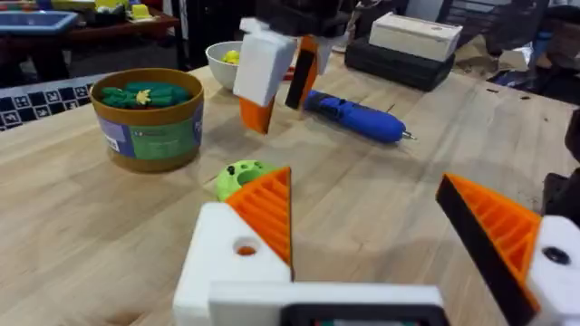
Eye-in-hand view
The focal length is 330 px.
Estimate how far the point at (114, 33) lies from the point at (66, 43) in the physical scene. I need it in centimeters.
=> 18.0 centimeters
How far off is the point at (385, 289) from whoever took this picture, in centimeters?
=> 10.5 centimeters
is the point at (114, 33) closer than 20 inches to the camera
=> nope
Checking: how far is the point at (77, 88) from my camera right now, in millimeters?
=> 1354 millimeters
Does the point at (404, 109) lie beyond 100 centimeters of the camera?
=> nope
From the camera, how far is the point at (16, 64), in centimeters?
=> 146.6 centimeters
